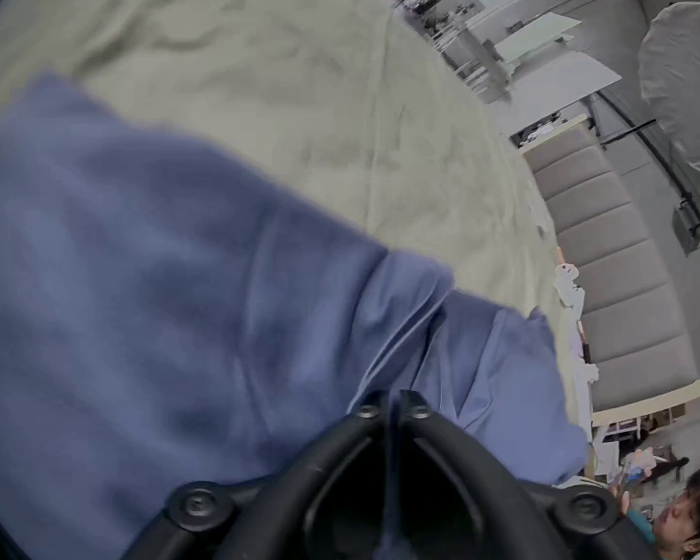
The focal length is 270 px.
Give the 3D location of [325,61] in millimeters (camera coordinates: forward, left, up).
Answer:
(192, 30, 191)

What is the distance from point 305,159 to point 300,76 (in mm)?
80

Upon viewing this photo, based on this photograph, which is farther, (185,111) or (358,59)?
(358,59)

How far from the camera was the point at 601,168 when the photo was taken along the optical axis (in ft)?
2.139

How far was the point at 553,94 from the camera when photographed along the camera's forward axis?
5.982ft

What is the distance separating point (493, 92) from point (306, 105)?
12.788ft

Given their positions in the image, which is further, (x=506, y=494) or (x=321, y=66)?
(x=321, y=66)

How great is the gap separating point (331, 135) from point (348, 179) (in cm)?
3.5

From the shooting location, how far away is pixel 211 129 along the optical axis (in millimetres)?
111

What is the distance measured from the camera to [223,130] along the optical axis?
0.378 ft

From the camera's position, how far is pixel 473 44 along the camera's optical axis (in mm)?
2111

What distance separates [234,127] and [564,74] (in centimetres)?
361.0

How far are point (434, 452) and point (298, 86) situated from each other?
215 millimetres

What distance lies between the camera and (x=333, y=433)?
0.257 ft

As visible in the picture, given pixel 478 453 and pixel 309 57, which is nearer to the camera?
pixel 478 453

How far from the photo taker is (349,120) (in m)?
0.190

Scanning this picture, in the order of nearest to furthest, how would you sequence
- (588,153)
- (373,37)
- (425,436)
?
(425,436), (373,37), (588,153)

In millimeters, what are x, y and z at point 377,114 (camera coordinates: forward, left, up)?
(224, -21, 154)

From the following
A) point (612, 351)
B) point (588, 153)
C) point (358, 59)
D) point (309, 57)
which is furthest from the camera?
point (588, 153)

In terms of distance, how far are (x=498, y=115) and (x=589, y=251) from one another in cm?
267.5

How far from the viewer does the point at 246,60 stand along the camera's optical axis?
133 millimetres

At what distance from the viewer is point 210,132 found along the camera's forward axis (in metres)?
0.110

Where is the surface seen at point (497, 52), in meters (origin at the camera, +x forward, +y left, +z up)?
(2.296, -1.729, 2.908)
